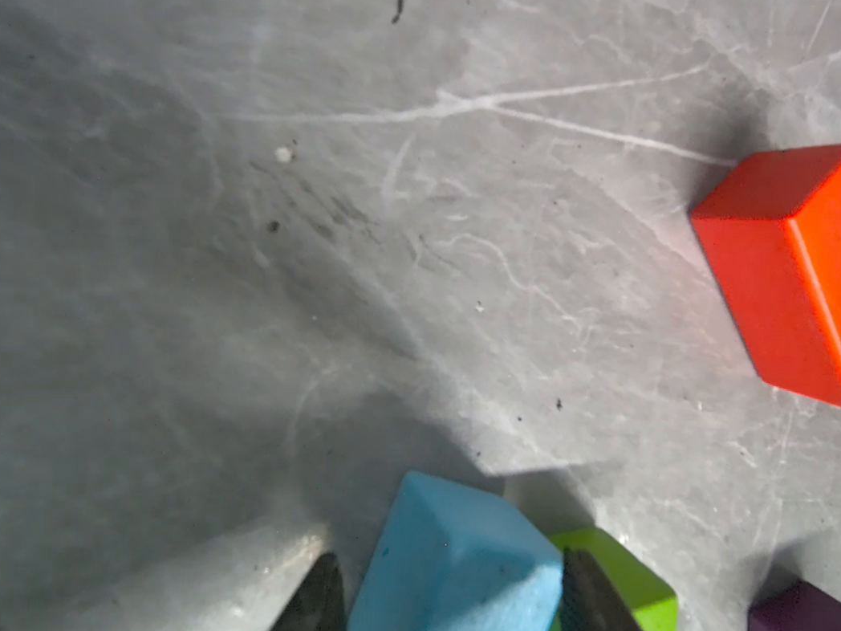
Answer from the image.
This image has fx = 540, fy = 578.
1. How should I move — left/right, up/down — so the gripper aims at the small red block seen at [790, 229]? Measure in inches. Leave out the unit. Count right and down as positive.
[2.9, -1.6]
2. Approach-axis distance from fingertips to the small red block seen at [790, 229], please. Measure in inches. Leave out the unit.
2.1
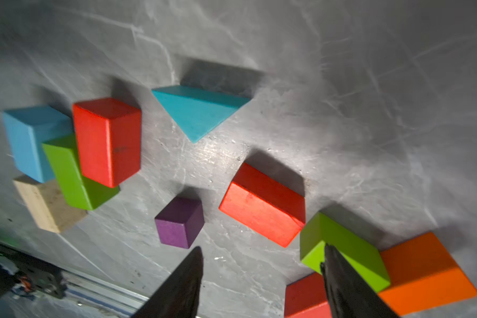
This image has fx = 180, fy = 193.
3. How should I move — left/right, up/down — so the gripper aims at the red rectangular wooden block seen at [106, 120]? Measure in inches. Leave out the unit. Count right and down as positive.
[-4.3, -2.0]
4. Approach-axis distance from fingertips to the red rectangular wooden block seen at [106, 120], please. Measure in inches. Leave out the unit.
2.5
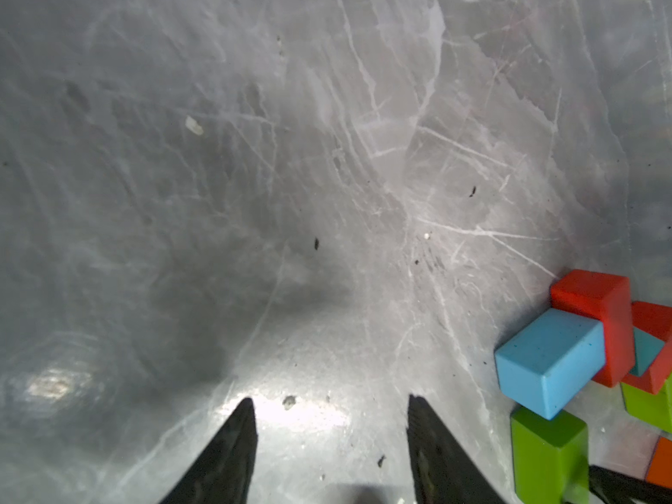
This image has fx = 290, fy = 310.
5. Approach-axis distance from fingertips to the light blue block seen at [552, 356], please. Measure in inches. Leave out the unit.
2.0
